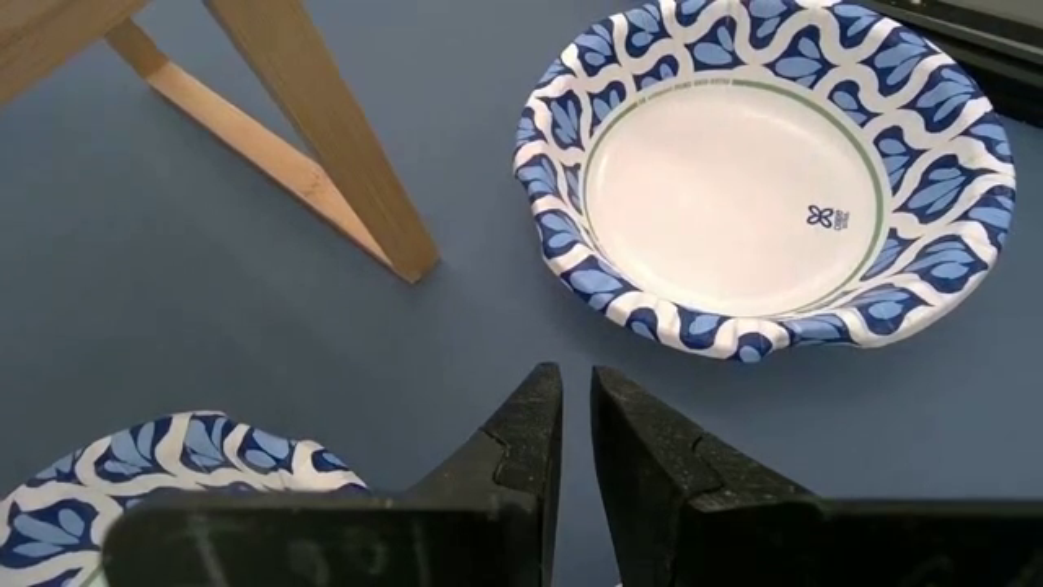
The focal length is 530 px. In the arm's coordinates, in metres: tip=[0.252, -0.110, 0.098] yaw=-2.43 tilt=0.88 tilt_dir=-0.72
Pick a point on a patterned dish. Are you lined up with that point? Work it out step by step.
Patterned dish: pixel (766, 163)
Spot straight below the gripper: (606, 478)
Offset right in the picture ~ 0.086 m
Offset up in the picture ~ 0.138 m
Picture right, in the arm's axes = (cos(yaw), sin(yaw)) = (cos(-2.43), sin(-2.43)) = (-0.757, -0.653)
Picture up, in the arm's axes = (-sin(yaw), cos(yaw)) = (0.653, -0.757)
Move = offset right * picture right + offset up * picture up = 0.086 * (-0.757, -0.653) + 0.138 * (0.653, -0.757) = (0.025, -0.161) m
Target = tip + move = (0.252, -0.110) + (0.025, -0.161) = (0.277, -0.271) m
Distance to move = sqrt(0.025**2 + (-0.161)**2) = 0.163 m
Lined up (within 0.02 m)? 0.163 >= 0.02, so no
